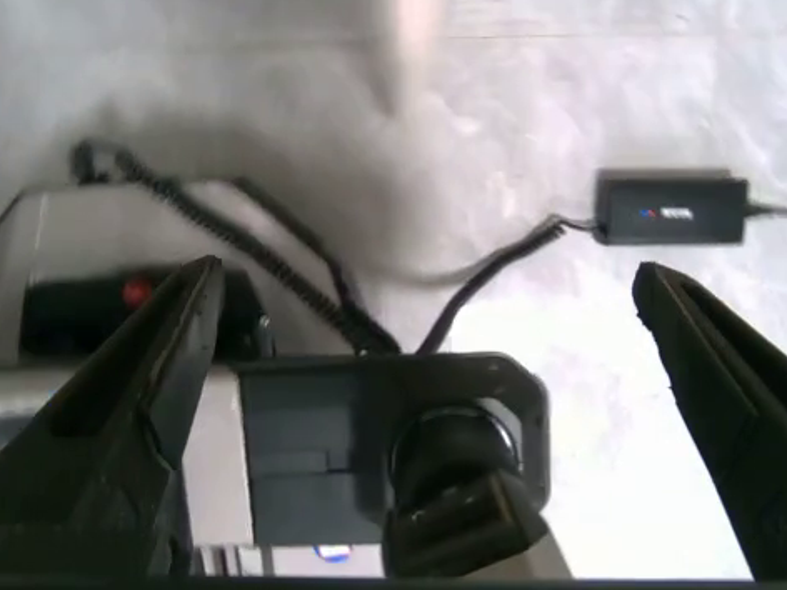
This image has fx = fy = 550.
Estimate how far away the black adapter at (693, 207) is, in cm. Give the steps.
Real span ≈ 22.3 cm
Endpoints: (596, 207), (747, 207)
Span in the image = 747 − 596 = 151 px
Distance = focal length × real span / span in the image = 550 × 22.3 / 151 = 81.2 cm
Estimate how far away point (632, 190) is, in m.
0.806
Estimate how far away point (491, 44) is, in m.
0.784
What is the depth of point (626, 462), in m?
0.939
